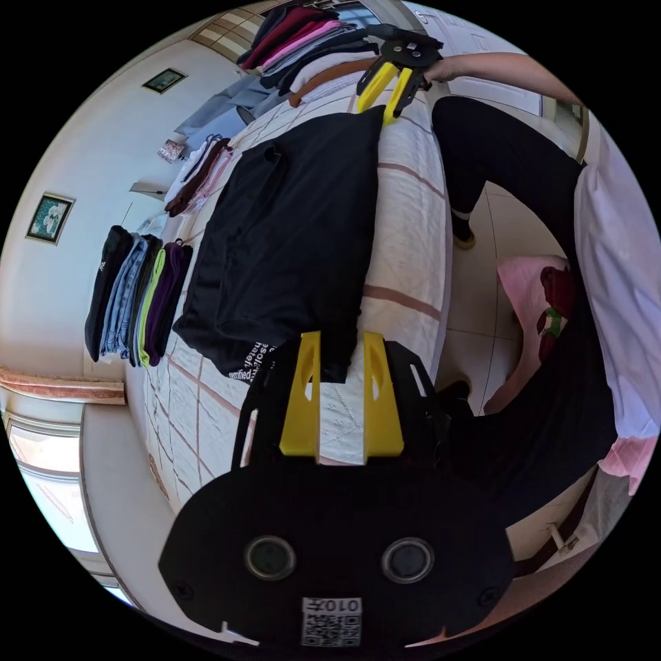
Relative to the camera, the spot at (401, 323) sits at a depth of 22.1 cm.
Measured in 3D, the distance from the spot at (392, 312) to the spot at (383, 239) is 9.6 cm.
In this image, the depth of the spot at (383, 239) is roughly 22.1 cm.
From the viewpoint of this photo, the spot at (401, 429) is 6.8 cm away.
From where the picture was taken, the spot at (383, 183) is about 22.3 cm away.
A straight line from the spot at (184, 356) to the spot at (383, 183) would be 58.2 cm long.
